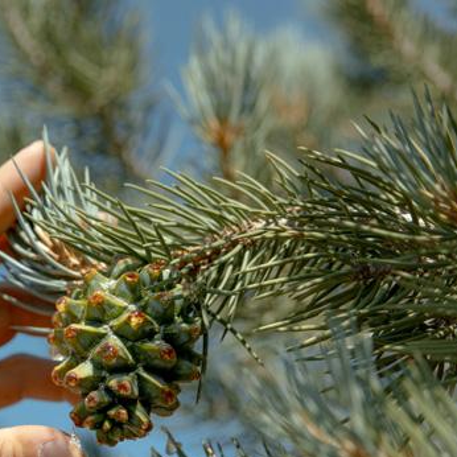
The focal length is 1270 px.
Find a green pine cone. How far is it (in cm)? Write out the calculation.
Location: (126, 348)
Edges: (106, 444), (144, 264)
Size in the image = √((144 - 106)² + (444 - 264)²) = 184 px
Physical size ≈ 6.3 cm
Depth = focal length · physical size / size in the image = 1270 · 6.3 / 184 = 43.5 cm
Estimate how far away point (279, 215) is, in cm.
43.5
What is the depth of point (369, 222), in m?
0.42
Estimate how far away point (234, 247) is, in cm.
44.6
